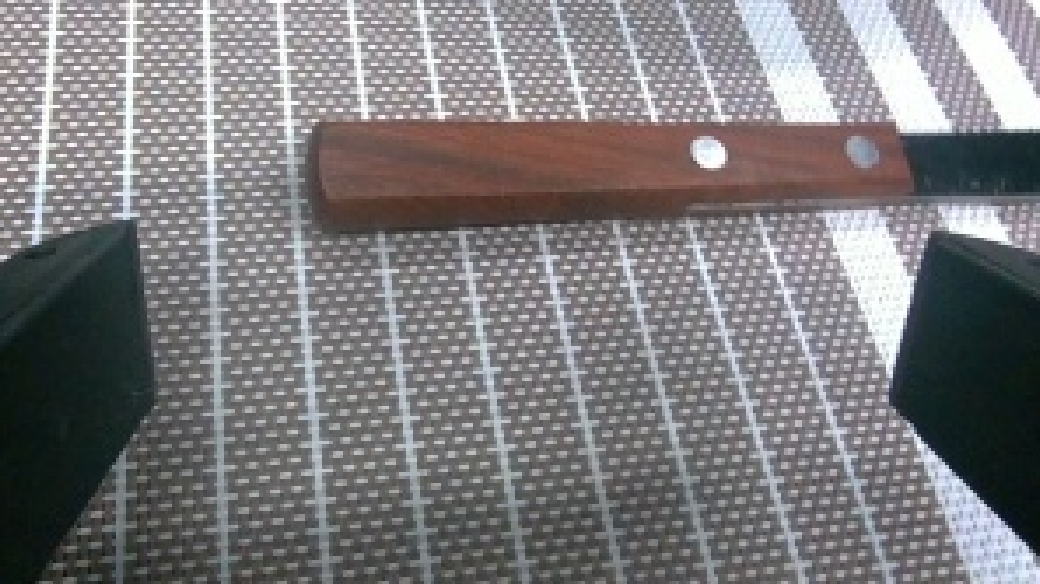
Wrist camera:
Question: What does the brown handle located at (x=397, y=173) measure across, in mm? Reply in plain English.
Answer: Measured across, the brown handle located at (x=397, y=173) comes to 15 millimeters.

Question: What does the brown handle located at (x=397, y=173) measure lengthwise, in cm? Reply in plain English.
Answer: Lengthwise, the brown handle located at (x=397, y=173) comes in at around 10.2 centimeters.

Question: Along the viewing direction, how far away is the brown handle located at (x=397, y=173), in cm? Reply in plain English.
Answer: The brown handle located at (x=397, y=173) lies at roughly 11.5 centimeters from the camera.

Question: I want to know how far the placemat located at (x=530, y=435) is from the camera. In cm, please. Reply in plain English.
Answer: The distance from the camera to the placemat located at (x=530, y=435) is 10.8 centimeters.

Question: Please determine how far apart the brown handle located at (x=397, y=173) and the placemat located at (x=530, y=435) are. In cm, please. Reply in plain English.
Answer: The real-world distance between the brown handle located at (x=397, y=173) and the placemat located at (x=530, y=435) is approximately 4.3 centimeters.

